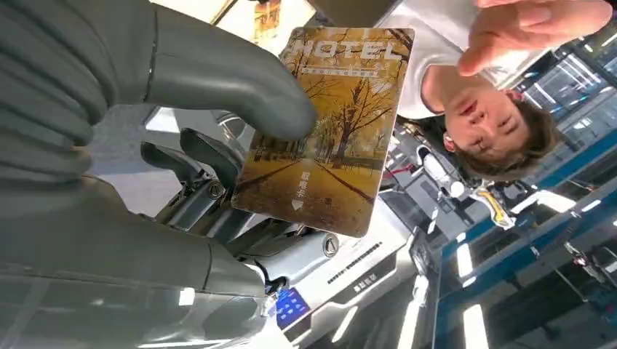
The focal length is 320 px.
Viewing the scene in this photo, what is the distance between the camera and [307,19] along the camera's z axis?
24.05 inches

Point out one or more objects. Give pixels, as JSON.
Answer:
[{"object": "card", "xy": [327, 131]}]

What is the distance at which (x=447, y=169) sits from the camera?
2.023m

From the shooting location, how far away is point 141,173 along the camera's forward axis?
2041 millimetres
